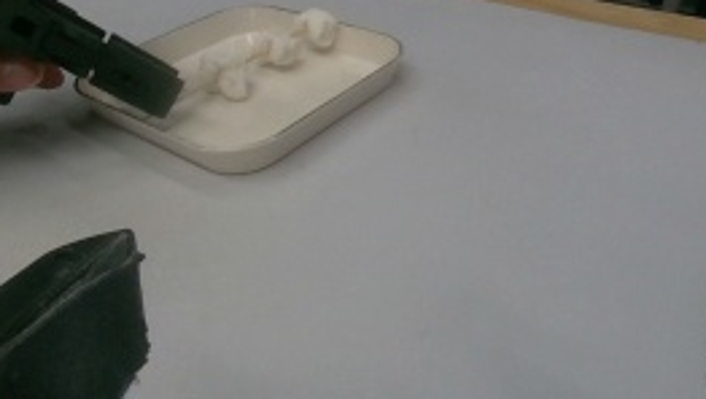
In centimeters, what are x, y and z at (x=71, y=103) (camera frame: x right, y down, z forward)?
(-16.8, -5.7, 35.6)

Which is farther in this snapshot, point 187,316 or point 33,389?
point 187,316

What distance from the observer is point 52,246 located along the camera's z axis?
0.821 feet

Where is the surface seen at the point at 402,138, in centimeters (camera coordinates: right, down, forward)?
(2.6, -3.1, 30.1)

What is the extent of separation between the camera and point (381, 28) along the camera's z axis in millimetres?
419

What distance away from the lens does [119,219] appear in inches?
10.35

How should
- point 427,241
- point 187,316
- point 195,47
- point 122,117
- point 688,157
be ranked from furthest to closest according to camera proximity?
1. point 195,47
2. point 122,117
3. point 688,157
4. point 427,241
5. point 187,316

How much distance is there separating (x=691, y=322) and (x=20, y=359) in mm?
206

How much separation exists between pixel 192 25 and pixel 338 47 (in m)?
0.098

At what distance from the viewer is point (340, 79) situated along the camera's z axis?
0.355m

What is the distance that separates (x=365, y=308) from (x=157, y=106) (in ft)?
0.537

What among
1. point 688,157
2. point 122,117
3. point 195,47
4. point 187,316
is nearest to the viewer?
point 187,316

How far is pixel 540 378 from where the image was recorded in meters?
0.184

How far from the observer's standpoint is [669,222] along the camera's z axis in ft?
0.784

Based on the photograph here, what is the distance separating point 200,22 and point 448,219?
0.794 feet

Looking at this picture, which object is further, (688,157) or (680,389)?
(688,157)

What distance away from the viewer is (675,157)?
27.4 centimetres

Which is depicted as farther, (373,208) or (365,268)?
(373,208)

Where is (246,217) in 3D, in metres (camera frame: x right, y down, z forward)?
(-0.047, 0.008, 0.259)

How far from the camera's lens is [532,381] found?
0.602ft

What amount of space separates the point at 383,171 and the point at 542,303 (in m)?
0.102

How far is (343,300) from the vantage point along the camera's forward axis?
0.217 meters

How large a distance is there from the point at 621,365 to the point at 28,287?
177 millimetres
